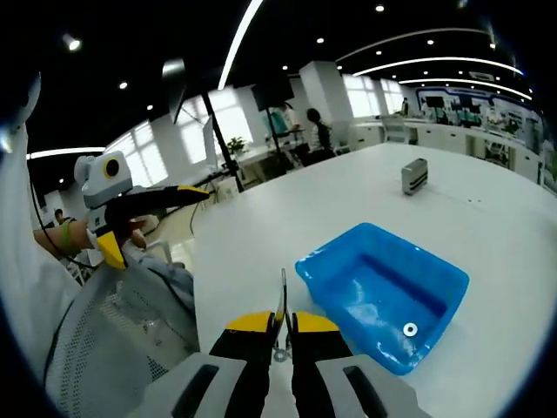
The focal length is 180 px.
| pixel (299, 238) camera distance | 34 centimetres |
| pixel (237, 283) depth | 28 centimetres |
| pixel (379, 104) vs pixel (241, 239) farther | pixel (379, 104) |
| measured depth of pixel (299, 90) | 384 centimetres |
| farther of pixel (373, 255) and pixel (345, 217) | pixel (345, 217) |
